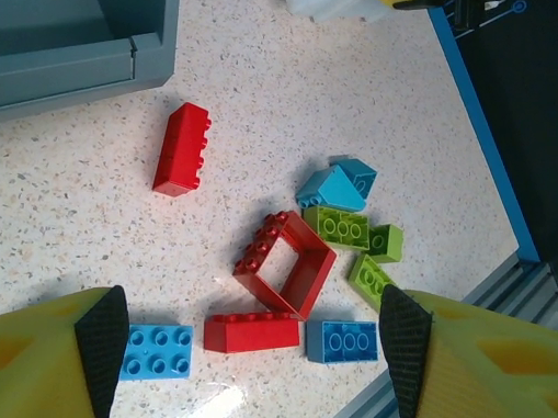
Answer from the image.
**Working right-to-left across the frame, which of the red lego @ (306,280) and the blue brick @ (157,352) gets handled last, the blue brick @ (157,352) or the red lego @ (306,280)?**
The blue brick

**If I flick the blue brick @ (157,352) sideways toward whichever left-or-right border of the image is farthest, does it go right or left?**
Right

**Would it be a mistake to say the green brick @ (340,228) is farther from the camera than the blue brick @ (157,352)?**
No

